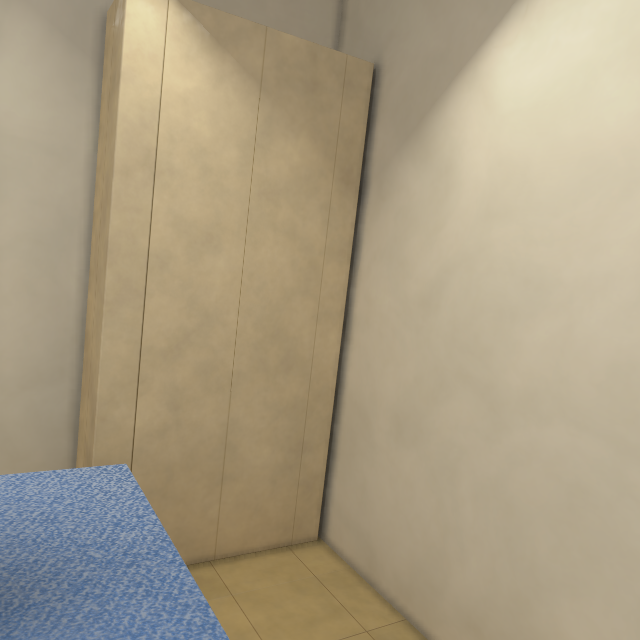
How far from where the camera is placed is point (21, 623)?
1.571 feet

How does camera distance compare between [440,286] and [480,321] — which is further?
[440,286]

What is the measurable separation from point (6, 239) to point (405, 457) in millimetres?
1401

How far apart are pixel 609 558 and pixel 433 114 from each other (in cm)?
126.9

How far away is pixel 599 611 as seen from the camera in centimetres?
119.3

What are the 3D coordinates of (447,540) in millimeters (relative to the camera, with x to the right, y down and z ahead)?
(360, 622, 1580)

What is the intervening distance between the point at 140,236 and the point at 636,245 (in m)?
1.268

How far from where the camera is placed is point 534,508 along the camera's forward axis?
4.398ft

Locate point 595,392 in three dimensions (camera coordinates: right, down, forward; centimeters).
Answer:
(60.1, 15.8, 122.1)

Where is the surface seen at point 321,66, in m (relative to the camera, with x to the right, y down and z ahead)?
(0.005, -0.831, 1.836)

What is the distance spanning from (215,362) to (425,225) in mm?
790

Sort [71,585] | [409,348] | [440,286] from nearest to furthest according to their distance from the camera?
1. [71,585]
2. [440,286]
3. [409,348]

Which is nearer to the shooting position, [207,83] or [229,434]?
[207,83]

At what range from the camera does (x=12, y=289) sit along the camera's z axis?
1743 mm

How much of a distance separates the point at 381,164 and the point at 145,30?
0.828 meters

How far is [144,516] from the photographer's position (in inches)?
27.05

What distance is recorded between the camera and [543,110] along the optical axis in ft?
4.475

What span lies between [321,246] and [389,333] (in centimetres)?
38.6

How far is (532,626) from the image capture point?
1.332 m

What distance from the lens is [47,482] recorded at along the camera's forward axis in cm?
74.9

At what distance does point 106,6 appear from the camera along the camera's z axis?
5.764 ft

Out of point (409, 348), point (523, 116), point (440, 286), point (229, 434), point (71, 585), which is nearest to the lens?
point (71, 585)

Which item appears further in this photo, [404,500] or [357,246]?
[357,246]
